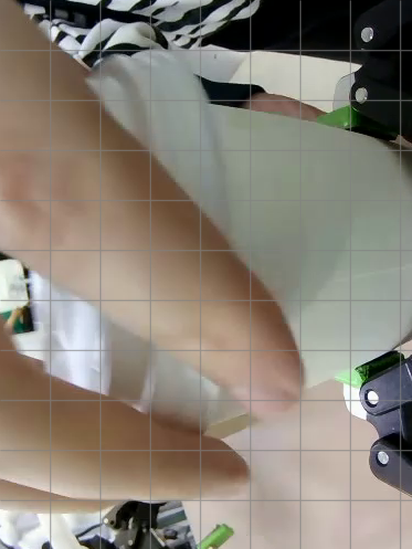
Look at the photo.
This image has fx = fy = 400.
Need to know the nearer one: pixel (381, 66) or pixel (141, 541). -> Pixel (381, 66).
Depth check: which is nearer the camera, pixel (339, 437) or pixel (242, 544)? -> Pixel (339, 437).
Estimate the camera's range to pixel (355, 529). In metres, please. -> About 0.313 metres.
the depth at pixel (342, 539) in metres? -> About 0.329 metres.
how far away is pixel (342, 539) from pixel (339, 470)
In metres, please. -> About 0.090 metres.
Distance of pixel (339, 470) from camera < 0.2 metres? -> Nope.
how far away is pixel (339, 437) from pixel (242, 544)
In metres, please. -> About 0.346 metres.
